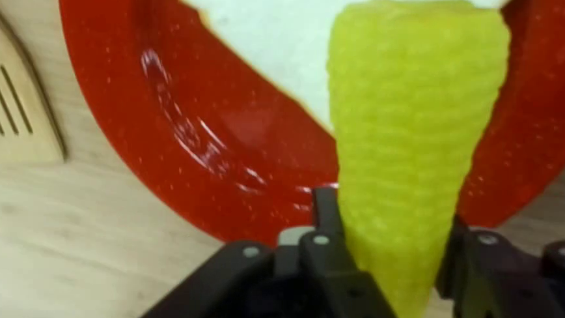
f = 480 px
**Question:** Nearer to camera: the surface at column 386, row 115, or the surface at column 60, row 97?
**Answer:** surface at column 386, row 115

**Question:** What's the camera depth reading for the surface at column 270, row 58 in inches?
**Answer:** 8.2

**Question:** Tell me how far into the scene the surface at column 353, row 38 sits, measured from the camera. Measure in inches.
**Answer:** 4.4

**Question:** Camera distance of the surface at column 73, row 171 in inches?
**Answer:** 12.5

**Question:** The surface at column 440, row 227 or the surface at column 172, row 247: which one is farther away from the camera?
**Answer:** surface at column 172, row 247

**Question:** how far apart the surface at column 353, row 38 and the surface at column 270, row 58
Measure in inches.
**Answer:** 4.0

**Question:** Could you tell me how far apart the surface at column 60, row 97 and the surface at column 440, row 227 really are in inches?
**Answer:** 9.7

